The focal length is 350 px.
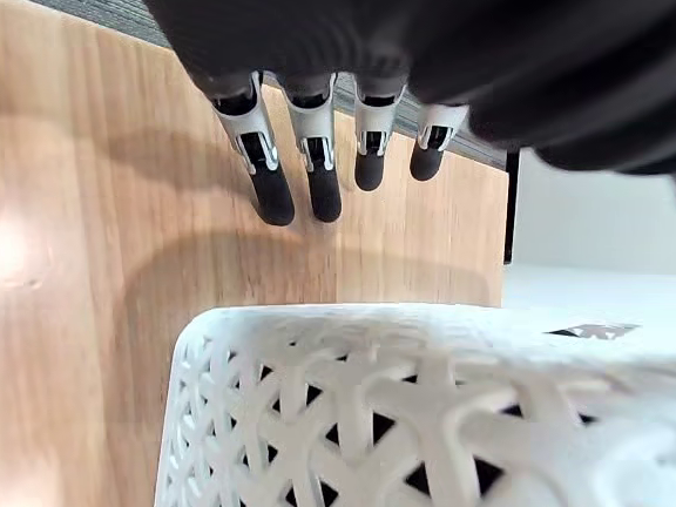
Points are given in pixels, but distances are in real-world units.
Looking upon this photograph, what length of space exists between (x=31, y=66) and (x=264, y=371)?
11.0 centimetres

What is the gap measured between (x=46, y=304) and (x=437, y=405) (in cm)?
12.8

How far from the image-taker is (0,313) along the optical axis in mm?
112

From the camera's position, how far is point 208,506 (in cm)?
9.1

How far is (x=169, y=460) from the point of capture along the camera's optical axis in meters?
0.13

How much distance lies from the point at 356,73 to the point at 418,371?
5.8 cm

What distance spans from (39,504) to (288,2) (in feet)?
0.54

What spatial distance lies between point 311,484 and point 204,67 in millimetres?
80

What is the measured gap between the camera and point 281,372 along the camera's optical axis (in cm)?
8.8

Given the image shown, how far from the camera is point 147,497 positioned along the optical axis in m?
0.14

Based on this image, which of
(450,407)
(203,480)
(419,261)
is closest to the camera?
(450,407)

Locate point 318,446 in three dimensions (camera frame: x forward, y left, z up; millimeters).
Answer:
(69, 4, -38)

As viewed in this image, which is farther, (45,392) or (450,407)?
(45,392)

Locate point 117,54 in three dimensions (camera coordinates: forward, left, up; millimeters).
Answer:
(132, 78, 71)

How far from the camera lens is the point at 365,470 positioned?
0.06m

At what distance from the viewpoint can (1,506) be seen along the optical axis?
0.364 ft

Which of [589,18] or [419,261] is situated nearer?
[589,18]

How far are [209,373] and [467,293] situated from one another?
0.20 metres

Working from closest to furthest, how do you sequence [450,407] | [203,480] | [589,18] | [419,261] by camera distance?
[589,18] < [450,407] < [203,480] < [419,261]

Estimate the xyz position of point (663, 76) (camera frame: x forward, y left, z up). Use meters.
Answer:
(0.037, -0.035, 0.019)

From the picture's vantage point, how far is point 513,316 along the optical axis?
120 mm

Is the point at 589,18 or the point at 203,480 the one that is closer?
the point at 589,18

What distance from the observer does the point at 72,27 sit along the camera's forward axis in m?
0.12
